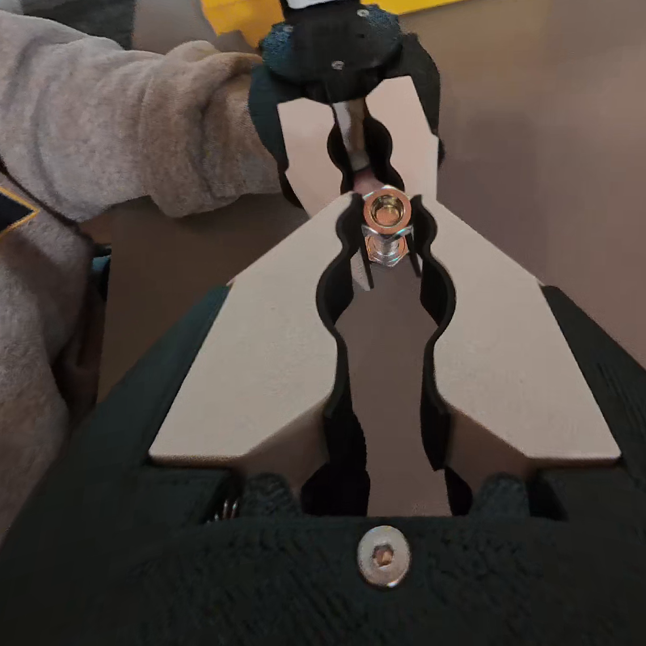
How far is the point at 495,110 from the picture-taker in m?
0.303

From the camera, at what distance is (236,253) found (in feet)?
1.091

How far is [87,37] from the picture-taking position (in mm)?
342

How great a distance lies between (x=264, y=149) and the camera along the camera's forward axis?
281 millimetres

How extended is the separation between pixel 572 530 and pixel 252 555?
0.036 meters

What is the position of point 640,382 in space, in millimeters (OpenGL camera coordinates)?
(52, -9, -71)

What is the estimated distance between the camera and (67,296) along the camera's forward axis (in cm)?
37.0

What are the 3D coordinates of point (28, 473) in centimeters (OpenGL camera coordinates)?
(-17.1, -8.2, -32.5)

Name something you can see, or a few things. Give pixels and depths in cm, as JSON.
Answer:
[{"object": "nut", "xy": [386, 251], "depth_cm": 16.4}]

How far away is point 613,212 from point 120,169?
33.6 centimetres

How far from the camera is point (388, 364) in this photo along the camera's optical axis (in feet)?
0.944

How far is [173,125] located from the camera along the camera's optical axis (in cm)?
28.4

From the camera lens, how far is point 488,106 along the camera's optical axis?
0.999 feet
